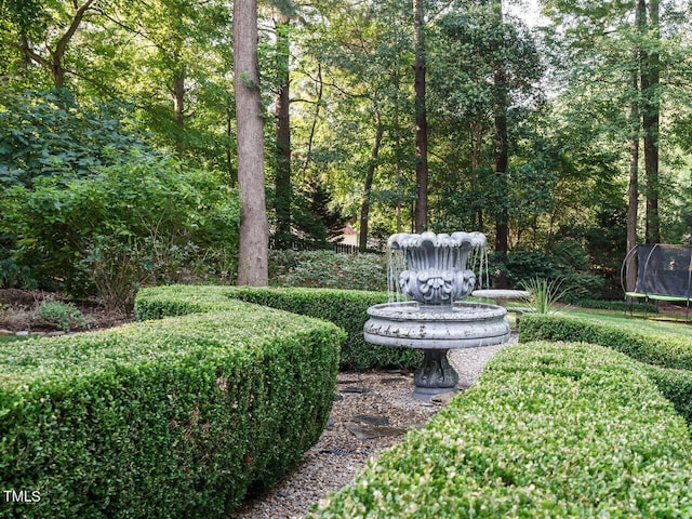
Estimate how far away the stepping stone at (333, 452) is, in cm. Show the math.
Endpoints: (319, 450), (348, 453)
Real size ≈ 22.3 cm
Apparent size = √((348 − 319)² + (453 − 450)²) = 29 px
Focal length ≈ 520 px
Distance from the camera = focal length × real size ÷ apparent size = 520 × 22.3 ÷ 29 = 399.9 cm
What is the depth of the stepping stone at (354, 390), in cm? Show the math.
Endpoints: (338, 389), (369, 390)
Real size ≈ 34.1 cm
Apparent size = √((369 − 338)² + (390 − 389)²) = 31 px
Distance from the camera = focal length × real size ÷ apparent size = 520 × 34.1 ÷ 31 = 572.0 cm
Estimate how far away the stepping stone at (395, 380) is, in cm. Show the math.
Endpoints: (380, 380), (407, 380)
Real size ≈ 32.3 cm
Apparent size = 407 − 380 = 27 px
Distance from the camera = focal length × real size ÷ apparent size = 520 × 32.3 ÷ 27 = 622.1 cm
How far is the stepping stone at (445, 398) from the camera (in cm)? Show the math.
Endpoints: (430, 400), (456, 394)
Real size ≈ 26.6 cm
Apparent size = √((456 − 430)² + (400 − 394)²) = 27 px
Distance from the camera = focal length × real size ÷ apparent size = 520 × 26.6 ÷ 27 = 512.3 cm
